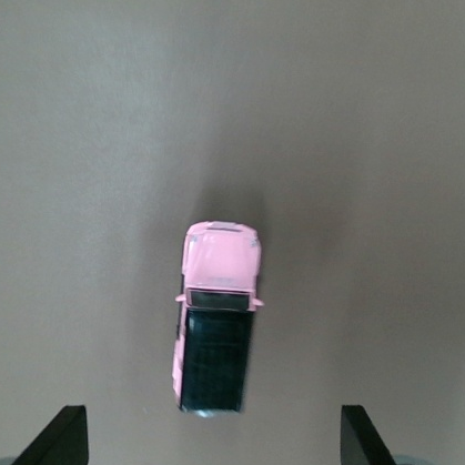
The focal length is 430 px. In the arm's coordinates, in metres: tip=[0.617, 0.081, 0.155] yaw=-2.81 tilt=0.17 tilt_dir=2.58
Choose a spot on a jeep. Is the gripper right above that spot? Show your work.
Jeep: at (215, 329)
Spot straight below the gripper: (207, 315)
Gap right in the image ≈ 0.004 m
Gap up in the image ≈ -0.009 m
Image right, in the arm's axes = (cos(yaw), sin(yaw)) = (cos(-2.81), sin(-2.81)) = (-0.946, -0.326)
Image up, in the arm's axes = (-sin(yaw), cos(yaw)) = (0.326, -0.946)
Move = gap right · image right + gap up · image up = 0.004 · (-0.946, -0.326) + (-0.009) · (0.326, -0.946) = (-0.007, 0.007) m
New position = tip + move = (0.617, 0.081) + (-0.007, 0.007) = (0.610, 0.088) m
Length of the move = √((-0.007)² + 0.007²) = 0.010 m
Lined up (within 0.02 m)? 0.010 < 0.02, so yes
